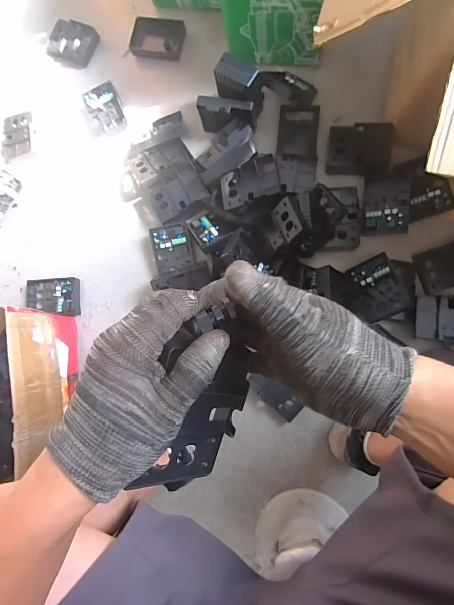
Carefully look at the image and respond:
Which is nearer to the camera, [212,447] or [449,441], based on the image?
[449,441]

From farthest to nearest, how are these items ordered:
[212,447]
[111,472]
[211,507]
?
[211,507] → [212,447] → [111,472]

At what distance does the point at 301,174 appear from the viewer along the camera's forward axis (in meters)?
0.701

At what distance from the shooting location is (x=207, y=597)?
0.370m

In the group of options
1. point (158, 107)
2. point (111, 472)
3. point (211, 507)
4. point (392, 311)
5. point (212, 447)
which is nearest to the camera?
point (111, 472)

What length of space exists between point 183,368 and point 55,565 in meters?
0.157

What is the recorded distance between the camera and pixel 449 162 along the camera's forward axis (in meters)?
0.388

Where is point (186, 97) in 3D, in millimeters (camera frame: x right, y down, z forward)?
(-94, -481, 788)

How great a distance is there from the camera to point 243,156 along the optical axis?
2.210ft

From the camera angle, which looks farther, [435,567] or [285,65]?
[285,65]

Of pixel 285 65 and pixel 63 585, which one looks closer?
pixel 63 585

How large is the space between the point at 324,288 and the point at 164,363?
0.462 metres

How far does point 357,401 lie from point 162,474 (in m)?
0.172

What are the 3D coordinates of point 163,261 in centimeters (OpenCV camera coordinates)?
(-14.2, -9.3, 75.6)

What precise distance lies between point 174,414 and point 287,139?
0.799m

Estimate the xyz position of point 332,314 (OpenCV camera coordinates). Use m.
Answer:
(0.066, 0.007, 0.210)

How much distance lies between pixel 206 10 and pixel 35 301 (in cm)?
79.6

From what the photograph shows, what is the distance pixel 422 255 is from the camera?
68.6 centimetres

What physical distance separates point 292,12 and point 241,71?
14.0cm

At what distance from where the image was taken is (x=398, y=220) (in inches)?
25.96

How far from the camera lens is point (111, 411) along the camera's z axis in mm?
198

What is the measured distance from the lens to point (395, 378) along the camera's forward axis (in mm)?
198

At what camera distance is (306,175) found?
27.51 inches
